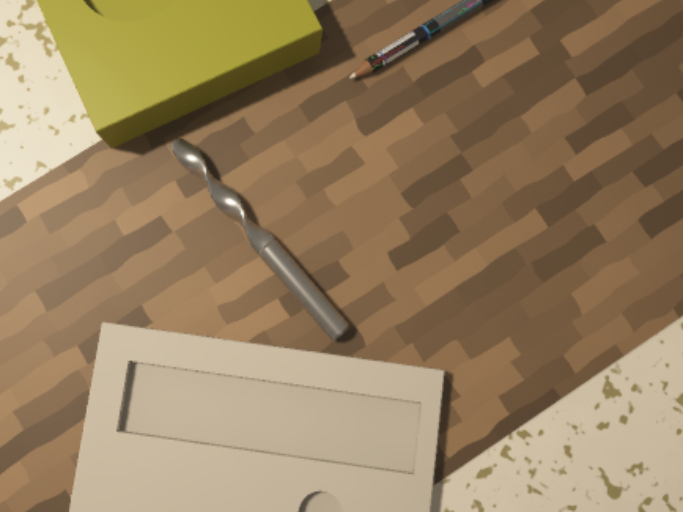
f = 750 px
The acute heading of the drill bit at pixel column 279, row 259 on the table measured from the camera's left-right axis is 49°.
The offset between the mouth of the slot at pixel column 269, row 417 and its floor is 5mm.
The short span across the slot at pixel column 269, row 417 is 29mm.
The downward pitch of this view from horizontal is 83°.
